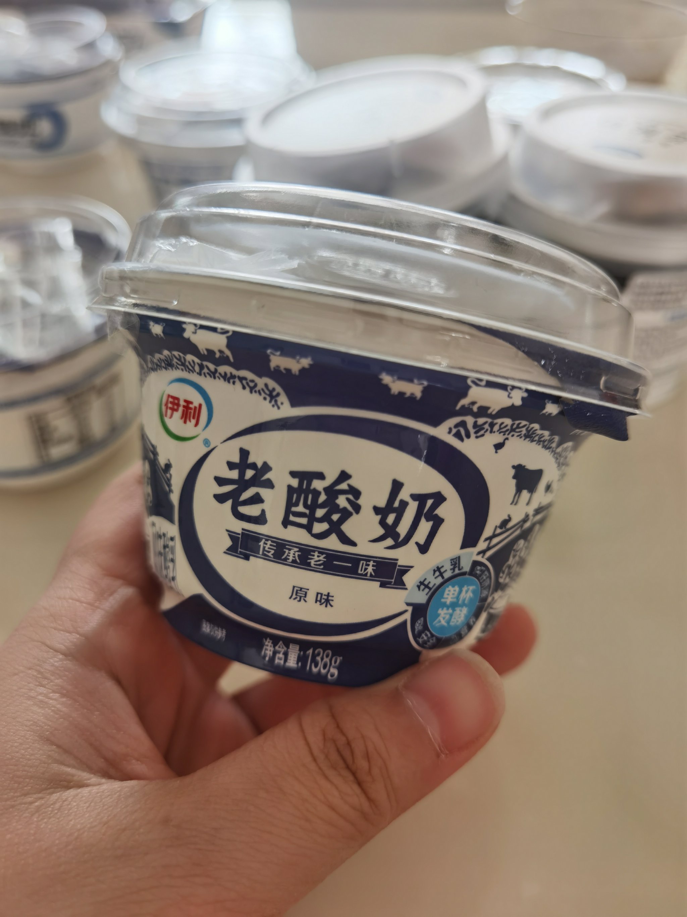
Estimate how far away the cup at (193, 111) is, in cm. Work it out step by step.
Edges: (118, 77), (310, 76)
Actual span ≈ 8.4 cm
Span in the image = sqrt((310 - 118)^2 + (77 - 76)^2) = 192 px
Focal length ≈ 710 px
Distance from the camera = focal length * actual span / span in the image = 710 * 8.4 / 192 = 31.1 cm
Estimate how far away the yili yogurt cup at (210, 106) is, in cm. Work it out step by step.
Edges: (117, 80), (308, 79)
Actual span ≈ 8.3 cm
Span in the image = sqrt((308 - 117)^2 + (80 - 79)^2) = 191 px
Distance from the camera = focal length * actual span / span in the image = 710 * 8.3 / 191 = 30.9 cm
